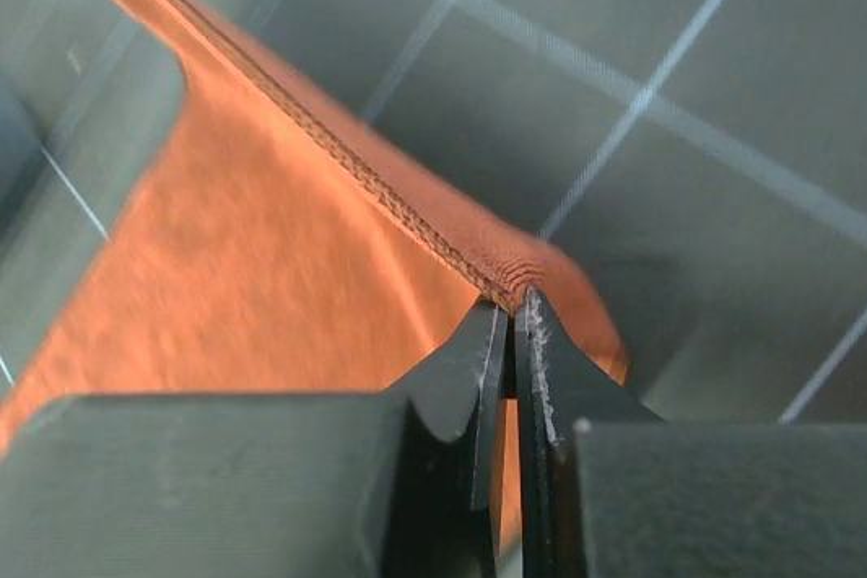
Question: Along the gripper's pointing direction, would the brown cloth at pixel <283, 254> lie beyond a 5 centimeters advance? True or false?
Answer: True

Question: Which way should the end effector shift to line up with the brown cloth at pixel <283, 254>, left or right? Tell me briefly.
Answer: Measured against the claw, the brown cloth at pixel <283, 254> lies left.

